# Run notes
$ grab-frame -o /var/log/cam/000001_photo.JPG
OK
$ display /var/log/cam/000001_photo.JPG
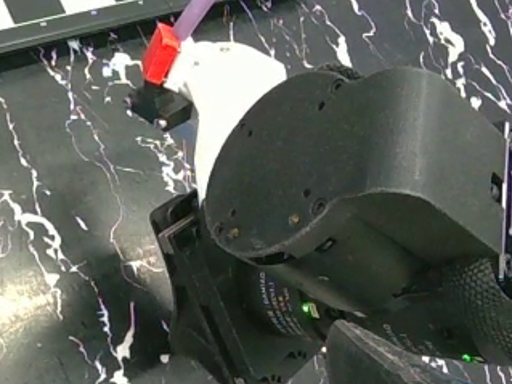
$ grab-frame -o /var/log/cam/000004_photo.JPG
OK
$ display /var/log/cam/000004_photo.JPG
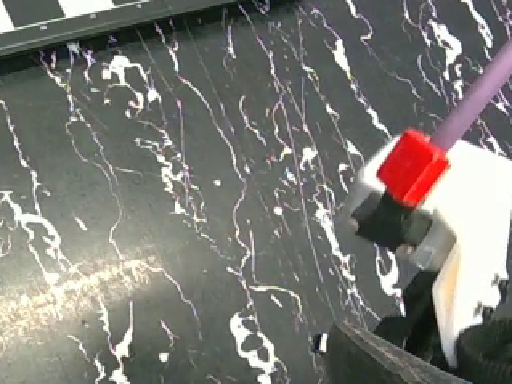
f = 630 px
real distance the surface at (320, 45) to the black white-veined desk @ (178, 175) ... 18 cm.
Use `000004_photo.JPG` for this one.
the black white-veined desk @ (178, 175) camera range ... 42 cm.
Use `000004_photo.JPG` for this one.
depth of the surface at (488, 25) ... 64 cm.
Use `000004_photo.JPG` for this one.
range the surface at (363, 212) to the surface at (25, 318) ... 21 cm.
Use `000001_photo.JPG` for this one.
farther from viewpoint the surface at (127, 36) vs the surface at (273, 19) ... The surface at (273, 19).
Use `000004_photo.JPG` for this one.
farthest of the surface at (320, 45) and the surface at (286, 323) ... The surface at (320, 45).
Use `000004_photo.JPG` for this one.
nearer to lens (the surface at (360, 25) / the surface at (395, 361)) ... The surface at (395, 361).
